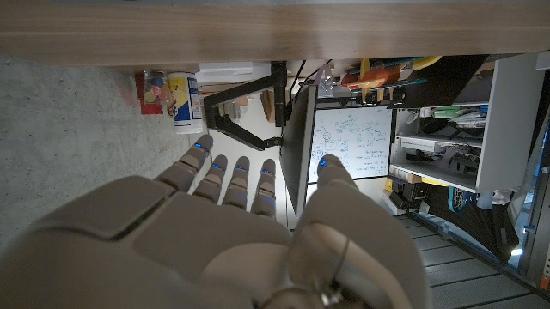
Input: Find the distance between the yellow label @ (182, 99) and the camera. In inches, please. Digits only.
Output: 27.7
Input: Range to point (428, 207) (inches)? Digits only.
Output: 93.1
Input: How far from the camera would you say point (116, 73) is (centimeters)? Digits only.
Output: 65.5
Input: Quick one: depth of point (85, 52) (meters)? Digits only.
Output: 0.355
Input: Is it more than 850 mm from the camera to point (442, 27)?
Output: No
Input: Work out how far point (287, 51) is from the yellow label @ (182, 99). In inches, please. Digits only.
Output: 18.1
